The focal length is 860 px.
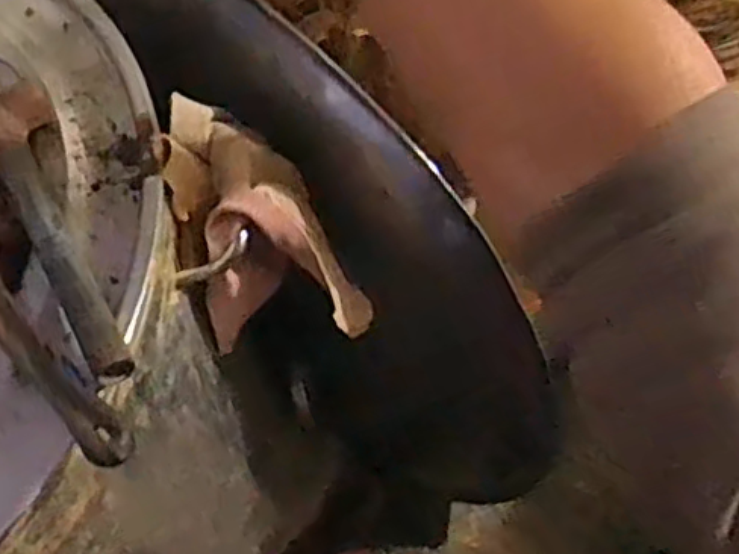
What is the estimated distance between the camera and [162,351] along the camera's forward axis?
24.06 inches

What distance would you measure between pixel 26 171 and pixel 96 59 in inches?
5.18

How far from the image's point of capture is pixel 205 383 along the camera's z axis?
692mm

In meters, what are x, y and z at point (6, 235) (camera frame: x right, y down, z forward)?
(-0.238, -0.027, 0.553)

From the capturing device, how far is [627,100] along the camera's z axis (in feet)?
0.862

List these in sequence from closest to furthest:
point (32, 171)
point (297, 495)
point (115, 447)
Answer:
point (115, 447), point (32, 171), point (297, 495)

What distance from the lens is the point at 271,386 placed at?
0.992 m

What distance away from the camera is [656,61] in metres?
0.264

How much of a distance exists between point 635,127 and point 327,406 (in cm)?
87.6

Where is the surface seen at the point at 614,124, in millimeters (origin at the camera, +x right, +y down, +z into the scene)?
(74, -46, 263)

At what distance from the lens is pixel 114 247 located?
0.581 meters

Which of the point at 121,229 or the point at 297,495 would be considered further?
the point at 297,495

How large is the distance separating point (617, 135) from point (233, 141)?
16.92 inches

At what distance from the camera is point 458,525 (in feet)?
5.572

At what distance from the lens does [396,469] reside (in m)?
1.111

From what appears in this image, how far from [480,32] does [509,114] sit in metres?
0.028

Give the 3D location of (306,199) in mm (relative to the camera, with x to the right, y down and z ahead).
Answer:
(-53, -66, 718)

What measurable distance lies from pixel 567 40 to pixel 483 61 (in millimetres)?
29

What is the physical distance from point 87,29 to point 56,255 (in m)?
0.232

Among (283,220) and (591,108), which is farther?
(283,220)

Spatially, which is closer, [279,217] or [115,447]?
[115,447]

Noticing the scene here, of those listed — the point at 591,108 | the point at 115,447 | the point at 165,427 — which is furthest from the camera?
the point at 165,427

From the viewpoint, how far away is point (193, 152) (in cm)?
65.0
